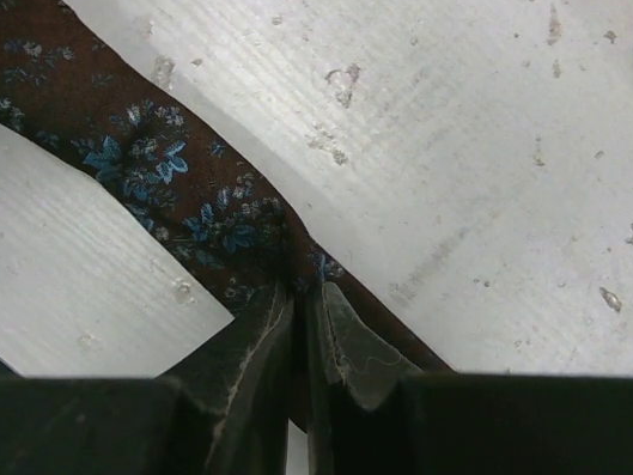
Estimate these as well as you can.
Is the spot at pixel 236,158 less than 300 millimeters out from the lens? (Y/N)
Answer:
Y
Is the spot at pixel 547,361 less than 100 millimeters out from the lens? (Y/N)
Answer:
N
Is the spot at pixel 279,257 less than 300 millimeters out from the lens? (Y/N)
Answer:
Y
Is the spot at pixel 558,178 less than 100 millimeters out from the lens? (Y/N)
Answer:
N
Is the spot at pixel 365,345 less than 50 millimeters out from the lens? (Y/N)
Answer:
N
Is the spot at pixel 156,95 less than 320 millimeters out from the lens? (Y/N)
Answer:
Y
